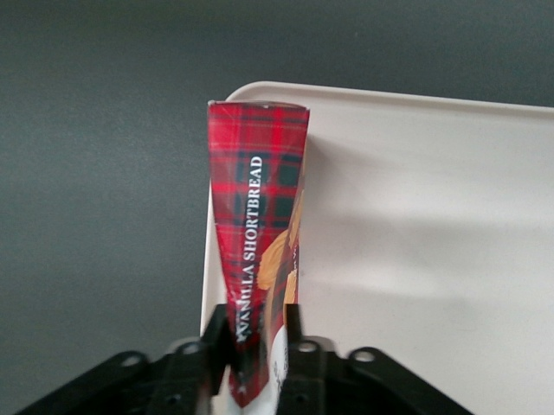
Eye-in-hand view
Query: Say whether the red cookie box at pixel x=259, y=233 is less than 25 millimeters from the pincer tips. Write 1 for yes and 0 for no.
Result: 0
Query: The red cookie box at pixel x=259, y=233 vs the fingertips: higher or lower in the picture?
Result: higher
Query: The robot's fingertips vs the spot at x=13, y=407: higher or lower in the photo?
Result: higher
